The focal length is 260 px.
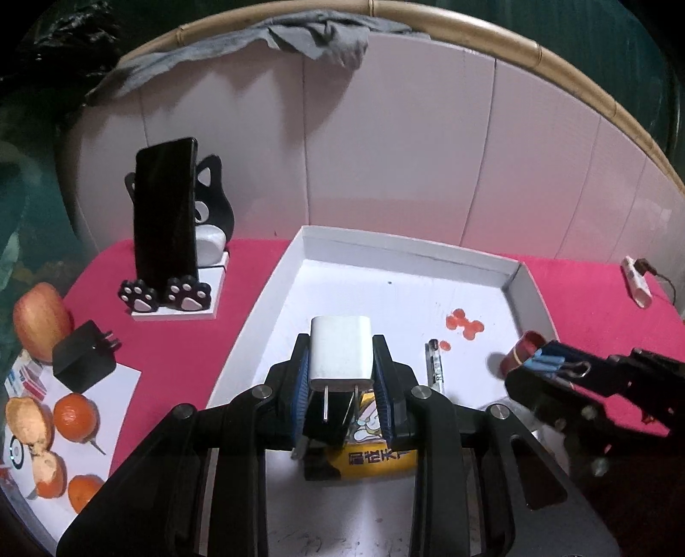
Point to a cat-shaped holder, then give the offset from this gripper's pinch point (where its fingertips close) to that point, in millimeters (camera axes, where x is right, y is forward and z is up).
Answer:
[213, 201], offset (-127, 109, 115)

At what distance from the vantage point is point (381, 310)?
238 millimetres

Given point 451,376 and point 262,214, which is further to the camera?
point 262,214

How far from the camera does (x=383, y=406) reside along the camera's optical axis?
77 millimetres

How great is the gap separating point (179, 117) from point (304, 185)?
0.168 metres

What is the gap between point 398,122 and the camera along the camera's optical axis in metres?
0.223

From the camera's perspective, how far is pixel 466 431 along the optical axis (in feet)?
0.203

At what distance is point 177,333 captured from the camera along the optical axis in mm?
207

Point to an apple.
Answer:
[41, 321]

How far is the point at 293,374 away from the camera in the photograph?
0.087 metres

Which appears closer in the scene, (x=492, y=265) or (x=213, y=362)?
(x=213, y=362)

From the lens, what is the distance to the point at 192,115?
0.683 feet

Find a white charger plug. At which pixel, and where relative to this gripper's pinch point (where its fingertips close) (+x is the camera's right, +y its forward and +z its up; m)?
(341, 351), offset (0.001, -0.032, 0.007)

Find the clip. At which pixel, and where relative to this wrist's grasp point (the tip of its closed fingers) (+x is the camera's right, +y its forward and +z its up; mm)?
(549, 359), offset (111, -30, -7)

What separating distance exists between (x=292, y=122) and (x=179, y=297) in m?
0.196

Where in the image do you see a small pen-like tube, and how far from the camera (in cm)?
(435, 368), 19.2 cm

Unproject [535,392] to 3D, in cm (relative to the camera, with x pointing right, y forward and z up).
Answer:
(8.7, 8.5, -5.0)

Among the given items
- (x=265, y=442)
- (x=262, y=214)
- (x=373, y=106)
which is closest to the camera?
(x=265, y=442)

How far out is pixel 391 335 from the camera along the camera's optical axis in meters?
0.218

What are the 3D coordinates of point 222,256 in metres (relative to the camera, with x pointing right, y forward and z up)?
(-0.127, 0.268, 0.026)

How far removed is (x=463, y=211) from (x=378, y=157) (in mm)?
123

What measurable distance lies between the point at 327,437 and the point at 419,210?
9.87 inches

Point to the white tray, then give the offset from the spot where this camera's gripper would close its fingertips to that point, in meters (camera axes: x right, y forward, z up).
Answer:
(402, 251), offset (0.065, 0.132, 0.064)
